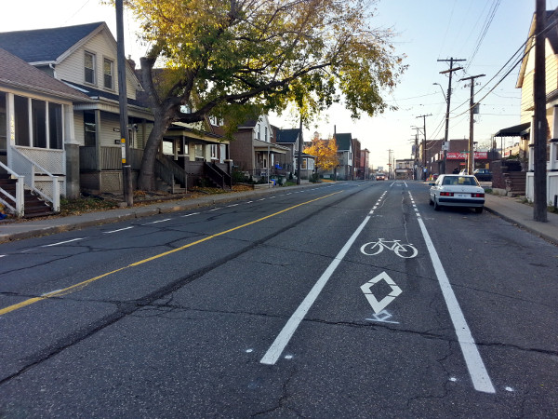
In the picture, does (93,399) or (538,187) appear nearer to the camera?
(93,399)

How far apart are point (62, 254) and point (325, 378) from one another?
7.06m

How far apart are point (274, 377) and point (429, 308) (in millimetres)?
2602

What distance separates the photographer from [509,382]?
3.45 m

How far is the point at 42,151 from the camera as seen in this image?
54.4 feet

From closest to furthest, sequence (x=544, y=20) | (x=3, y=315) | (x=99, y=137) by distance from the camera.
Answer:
(x=3, y=315), (x=544, y=20), (x=99, y=137)

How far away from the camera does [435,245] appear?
9.59m

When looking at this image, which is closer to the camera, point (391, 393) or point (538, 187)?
point (391, 393)

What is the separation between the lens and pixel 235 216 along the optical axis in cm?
1541

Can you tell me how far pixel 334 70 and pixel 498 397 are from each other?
19.7 metres

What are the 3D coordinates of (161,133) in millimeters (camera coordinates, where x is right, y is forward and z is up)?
(-5880, 20906, 3789)

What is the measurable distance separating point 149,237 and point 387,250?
5.88 metres

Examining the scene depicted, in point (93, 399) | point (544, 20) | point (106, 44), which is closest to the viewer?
point (93, 399)

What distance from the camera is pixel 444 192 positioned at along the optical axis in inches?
656

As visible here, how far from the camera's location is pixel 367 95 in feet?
70.1

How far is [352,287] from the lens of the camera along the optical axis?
6113 millimetres

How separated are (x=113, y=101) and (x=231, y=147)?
26.4 m

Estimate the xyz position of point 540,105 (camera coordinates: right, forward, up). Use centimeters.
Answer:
(848, 1355, 336)

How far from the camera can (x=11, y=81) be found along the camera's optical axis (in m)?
14.3

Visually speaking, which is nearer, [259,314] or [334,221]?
[259,314]

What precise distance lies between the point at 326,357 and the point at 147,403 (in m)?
1.62

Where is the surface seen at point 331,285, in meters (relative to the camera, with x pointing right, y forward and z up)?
(0.78, 6.21, -1.13)

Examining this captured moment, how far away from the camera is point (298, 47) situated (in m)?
19.8
